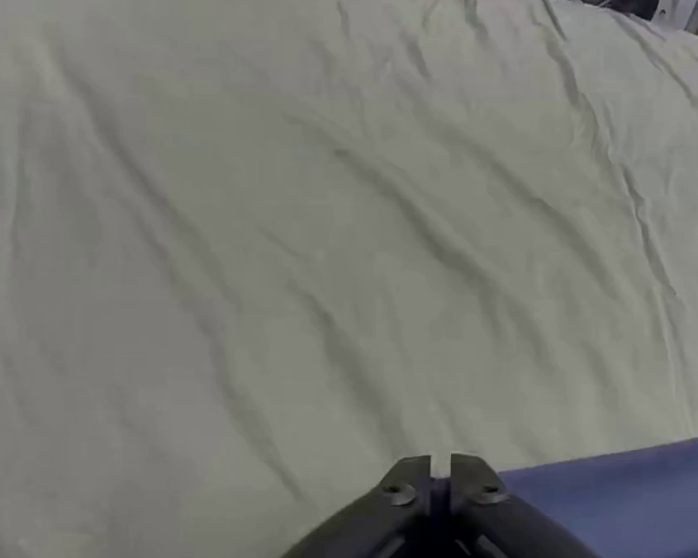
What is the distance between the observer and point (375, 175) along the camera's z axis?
344 mm

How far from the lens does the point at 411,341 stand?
0.265 m

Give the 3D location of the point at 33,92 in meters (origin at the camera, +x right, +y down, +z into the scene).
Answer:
(-0.332, -0.181, 0.395)

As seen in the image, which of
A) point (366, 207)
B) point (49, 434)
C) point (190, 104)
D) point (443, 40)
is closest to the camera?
point (49, 434)

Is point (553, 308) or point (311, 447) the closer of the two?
point (311, 447)

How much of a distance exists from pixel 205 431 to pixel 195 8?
0.522 metres

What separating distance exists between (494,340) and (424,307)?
4.6cm

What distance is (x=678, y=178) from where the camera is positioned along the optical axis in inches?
14.80

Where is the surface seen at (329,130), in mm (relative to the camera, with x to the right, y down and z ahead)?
(-18, -120, 372)

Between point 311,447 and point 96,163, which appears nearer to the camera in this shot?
point 311,447

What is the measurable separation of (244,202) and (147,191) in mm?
75

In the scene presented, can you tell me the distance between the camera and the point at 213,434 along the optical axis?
0.228 meters

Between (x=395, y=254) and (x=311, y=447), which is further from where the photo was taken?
(x=395, y=254)

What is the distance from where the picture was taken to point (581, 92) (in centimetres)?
45.8

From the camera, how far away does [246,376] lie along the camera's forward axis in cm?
24.7

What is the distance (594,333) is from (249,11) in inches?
20.66

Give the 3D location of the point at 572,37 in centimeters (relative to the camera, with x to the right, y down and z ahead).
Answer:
(31.3, -35.3, 56.7)

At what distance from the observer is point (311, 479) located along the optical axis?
21.8 cm

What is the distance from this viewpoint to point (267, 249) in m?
0.296

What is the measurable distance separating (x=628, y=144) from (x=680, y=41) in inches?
19.56

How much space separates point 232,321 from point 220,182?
0.381ft

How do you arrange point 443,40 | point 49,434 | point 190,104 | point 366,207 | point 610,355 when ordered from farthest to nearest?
point 443,40
point 190,104
point 366,207
point 610,355
point 49,434

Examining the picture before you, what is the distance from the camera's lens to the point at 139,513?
0.662ft
